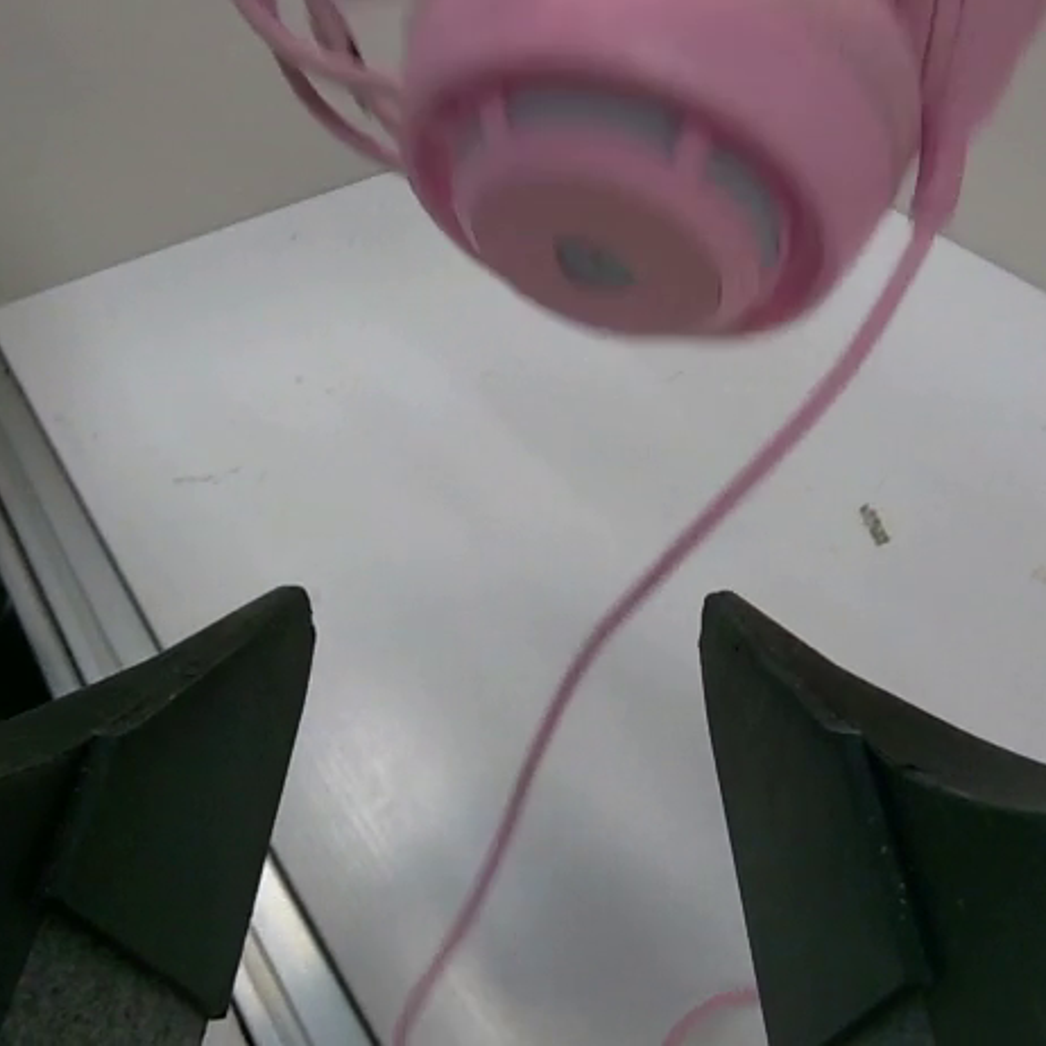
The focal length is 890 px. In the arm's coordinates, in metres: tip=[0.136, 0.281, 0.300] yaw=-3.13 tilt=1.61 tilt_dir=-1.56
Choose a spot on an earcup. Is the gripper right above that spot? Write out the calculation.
Earcup: pixel (669, 146)
Going straight down, the gripper lands at: (528, 1016)
Gap right in the picture ~ 0.029 m
Gap up in the picture ~ 0.059 m
Picture right, in the arm's axes = (cos(yaw), sin(yaw)) = (cos(-3.13), sin(-3.13)) = (-1.000, -0.012)
Picture up, in the arm's axes = (-sin(yaw), cos(yaw)) = (0.012, -1.000)
Move = gap right * picture right + gap up * picture up = 0.029 * (-1.000, -0.012) + 0.059 * (0.012, -1.000) = (-0.028, -0.059) m
Goal = tip + move = (0.136, 0.281) + (-0.028, -0.059) = (0.108, 0.222) m
Length of the move = sqrt((-0.028)**2 + (-0.059)**2) = 0.065 m
Lined up (within 0.02 m)? 0.065 >= 0.02, so no
